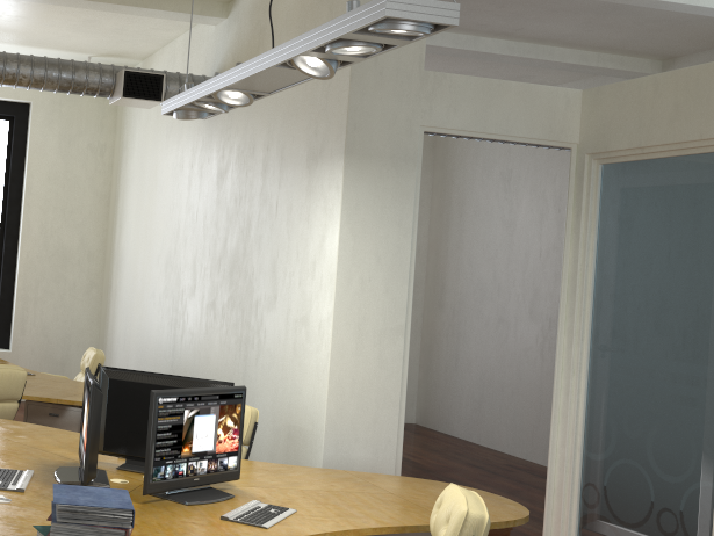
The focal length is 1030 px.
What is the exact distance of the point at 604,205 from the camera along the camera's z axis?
791 centimetres

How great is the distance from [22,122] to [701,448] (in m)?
9.21

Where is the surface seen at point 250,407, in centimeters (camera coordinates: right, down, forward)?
(-72, 96, 717)

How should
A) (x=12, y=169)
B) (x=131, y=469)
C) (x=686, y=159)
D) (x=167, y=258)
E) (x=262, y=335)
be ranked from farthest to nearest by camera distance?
(x=12, y=169)
(x=167, y=258)
(x=262, y=335)
(x=686, y=159)
(x=131, y=469)

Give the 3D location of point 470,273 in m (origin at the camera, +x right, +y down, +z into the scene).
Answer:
(1.42, 0.06, 14.55)

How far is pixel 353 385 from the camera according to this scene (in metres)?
7.32

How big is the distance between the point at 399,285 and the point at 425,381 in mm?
8029

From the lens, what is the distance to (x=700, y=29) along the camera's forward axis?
34.3 ft

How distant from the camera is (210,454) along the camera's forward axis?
5.39m

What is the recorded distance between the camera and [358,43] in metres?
4.40

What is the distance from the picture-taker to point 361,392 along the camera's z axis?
7353 mm

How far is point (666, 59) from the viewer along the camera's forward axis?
11.7 meters

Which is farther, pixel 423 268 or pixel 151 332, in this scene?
pixel 423 268

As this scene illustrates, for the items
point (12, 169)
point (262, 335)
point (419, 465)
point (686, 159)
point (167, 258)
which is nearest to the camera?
point (686, 159)

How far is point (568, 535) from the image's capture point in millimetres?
7927

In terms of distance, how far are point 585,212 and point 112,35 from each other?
5.64 metres

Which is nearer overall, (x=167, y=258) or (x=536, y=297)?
(x=167, y=258)

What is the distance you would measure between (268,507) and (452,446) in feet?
28.4

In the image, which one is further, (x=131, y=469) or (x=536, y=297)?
(x=536, y=297)

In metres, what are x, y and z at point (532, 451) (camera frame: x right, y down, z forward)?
(1.94, 2.14, 13.18)

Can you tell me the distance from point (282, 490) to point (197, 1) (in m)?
5.39

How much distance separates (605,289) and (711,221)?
977 millimetres

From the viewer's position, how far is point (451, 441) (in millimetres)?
14089
